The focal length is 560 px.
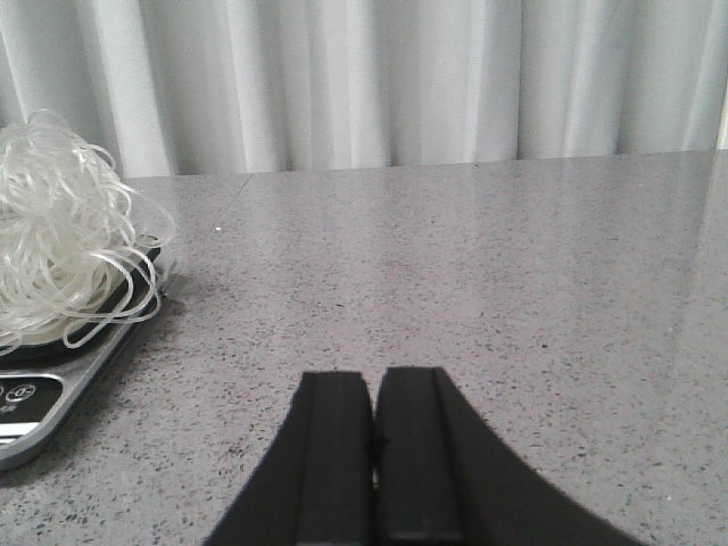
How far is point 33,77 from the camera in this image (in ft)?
2.149

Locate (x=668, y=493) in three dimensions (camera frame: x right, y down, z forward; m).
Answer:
(0.114, 0.086, 0.209)

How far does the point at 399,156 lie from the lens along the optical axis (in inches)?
28.12

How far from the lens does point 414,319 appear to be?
339mm

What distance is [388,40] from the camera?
0.658 m

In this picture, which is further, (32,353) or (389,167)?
(389,167)

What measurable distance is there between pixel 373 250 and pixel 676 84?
1.557 feet

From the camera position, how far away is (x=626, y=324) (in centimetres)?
32.2

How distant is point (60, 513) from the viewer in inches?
8.46

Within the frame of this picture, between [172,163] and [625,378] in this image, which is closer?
[625,378]

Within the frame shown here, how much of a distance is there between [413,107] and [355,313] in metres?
0.421

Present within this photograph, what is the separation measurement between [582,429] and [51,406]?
0.230m

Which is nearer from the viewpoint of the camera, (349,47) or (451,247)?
(451,247)

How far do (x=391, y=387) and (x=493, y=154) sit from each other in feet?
2.077

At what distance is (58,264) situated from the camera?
11.12 inches

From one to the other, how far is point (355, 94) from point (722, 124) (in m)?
0.443

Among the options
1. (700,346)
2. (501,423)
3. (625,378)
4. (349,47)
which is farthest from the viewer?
(349,47)

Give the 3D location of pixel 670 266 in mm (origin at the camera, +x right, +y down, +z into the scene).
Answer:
(213, 5, 389)

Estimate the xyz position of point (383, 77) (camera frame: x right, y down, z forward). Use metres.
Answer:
(0.028, -0.216, 0.667)

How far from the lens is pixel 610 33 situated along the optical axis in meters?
0.636

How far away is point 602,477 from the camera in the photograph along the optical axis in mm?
219

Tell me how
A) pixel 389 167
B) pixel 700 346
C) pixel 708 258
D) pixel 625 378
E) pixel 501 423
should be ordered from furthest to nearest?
pixel 389 167
pixel 708 258
pixel 700 346
pixel 625 378
pixel 501 423

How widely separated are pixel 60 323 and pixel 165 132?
17.54 inches
